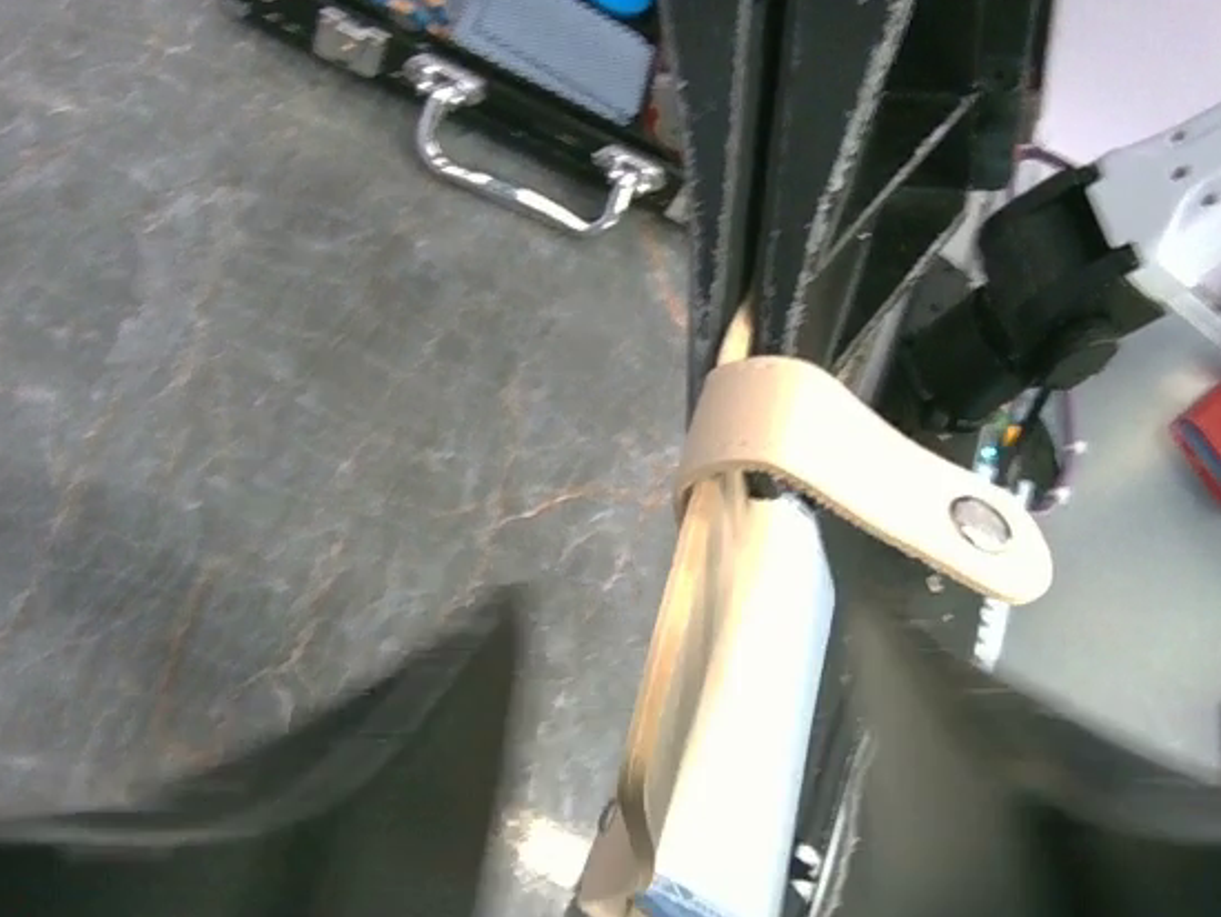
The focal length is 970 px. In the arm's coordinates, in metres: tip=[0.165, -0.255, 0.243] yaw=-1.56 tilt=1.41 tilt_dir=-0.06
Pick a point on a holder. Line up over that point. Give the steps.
Holder: at (682, 616)
Where the gripper would land: (690, 604)
Error right in the image ≈ -0.011 m
Error up in the image ≈ -0.012 m
Image right, in the arm's axes = (cos(yaw), sin(yaw)) = (cos(-1.56), sin(-1.56)) = (0.011, -1.000)
Image up, in the arm's axes = (-sin(yaw), cos(yaw)) = (1.000, 0.011)
Move = error right * image right + error up * image up = -0.011 * (0.011, -1.000) + (-0.012) * (1.000, 0.011) = (-0.012, 0.011) m
New position = tip + move = (0.165, -0.255) + (-0.012, 0.011) = (0.153, -0.244) m
Length of the move = sqrt((-0.012)^2 + 0.011^2) = 0.016 m
Already lined up (within 0.02 m)? 0.016 < 0.02, so yes
